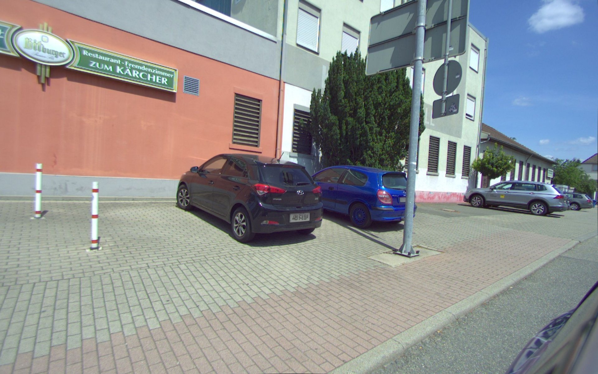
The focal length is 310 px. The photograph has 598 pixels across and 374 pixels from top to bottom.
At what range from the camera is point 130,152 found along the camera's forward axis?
25.5 feet

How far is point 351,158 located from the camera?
397 inches

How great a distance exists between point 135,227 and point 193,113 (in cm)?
415

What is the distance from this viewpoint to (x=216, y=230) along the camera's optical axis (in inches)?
233

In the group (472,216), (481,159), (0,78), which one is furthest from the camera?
(481,159)

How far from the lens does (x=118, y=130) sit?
759 centimetres

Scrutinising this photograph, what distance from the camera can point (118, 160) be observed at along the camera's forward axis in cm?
761

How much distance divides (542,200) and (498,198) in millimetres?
1870

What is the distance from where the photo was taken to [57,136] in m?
6.84

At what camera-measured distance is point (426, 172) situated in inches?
689

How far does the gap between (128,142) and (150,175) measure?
0.96 metres

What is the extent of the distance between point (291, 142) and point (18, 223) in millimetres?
7763

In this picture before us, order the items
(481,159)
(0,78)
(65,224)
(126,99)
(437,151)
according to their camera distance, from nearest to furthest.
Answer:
1. (65,224)
2. (0,78)
3. (126,99)
4. (437,151)
5. (481,159)

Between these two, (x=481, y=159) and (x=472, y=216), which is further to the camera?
(x=481, y=159)

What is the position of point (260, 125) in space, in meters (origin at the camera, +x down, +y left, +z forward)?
(-1.84, 1.14, 10.22)

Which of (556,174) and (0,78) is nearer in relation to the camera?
(0,78)

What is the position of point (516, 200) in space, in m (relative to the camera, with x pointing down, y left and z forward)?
(0.88, -11.49, 16.04)

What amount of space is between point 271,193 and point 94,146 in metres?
4.91

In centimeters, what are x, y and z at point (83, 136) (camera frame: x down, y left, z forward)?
(-105, 487, 714)

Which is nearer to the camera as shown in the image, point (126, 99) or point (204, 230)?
point (204, 230)

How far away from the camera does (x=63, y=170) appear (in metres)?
6.94

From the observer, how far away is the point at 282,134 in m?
10.8

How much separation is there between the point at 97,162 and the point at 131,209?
66.8 inches
